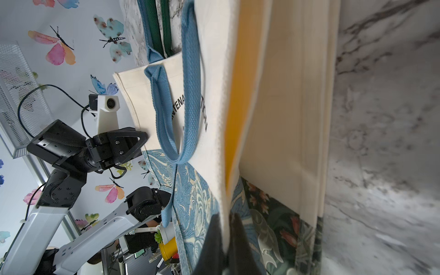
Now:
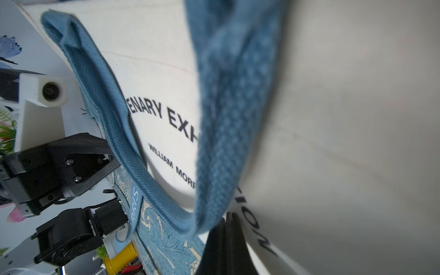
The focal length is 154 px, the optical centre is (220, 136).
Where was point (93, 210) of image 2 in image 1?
[155, 191]
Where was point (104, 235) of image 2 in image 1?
[164, 205]
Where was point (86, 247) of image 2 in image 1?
[152, 209]
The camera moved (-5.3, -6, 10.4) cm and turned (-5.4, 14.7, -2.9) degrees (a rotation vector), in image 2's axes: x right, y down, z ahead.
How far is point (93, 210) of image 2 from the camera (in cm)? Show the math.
Same point in image 1: (155, 191)
Lens distortion: small, but non-square pixels can throw off triangulation
Depth ≈ 41.6 cm
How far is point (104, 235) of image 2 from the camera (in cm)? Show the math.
Same point in image 1: (164, 205)
Lens distortion: small, but non-square pixels can throw off triangulation
Depth ≈ 35.4 cm
